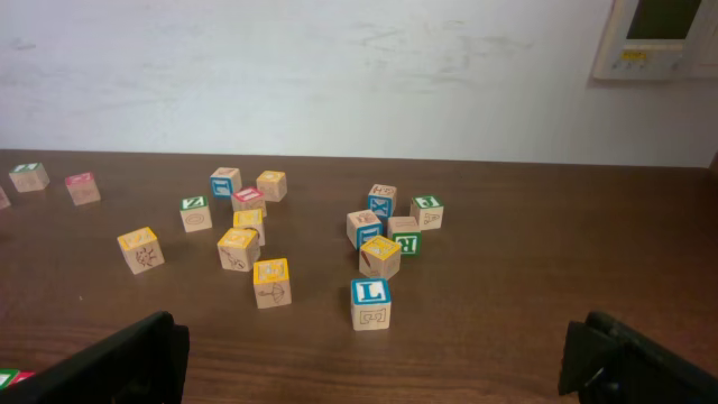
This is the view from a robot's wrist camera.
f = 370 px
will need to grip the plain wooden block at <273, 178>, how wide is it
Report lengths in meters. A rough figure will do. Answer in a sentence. A grasp on the plain wooden block at <273, 178> requires a jaw opening of about 0.04 m.
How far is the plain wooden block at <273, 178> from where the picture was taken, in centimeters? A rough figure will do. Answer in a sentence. The camera is separated from the plain wooden block at <273, 178> by 50 cm.
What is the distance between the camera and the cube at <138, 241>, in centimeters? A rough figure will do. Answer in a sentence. From the viewpoint of this photo, the cube at <138, 241> is 37 cm away.
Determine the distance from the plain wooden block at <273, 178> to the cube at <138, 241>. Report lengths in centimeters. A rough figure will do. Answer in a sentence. As the crow flies, the plain wooden block at <273, 178> to the cube at <138, 241> is 18 cm.
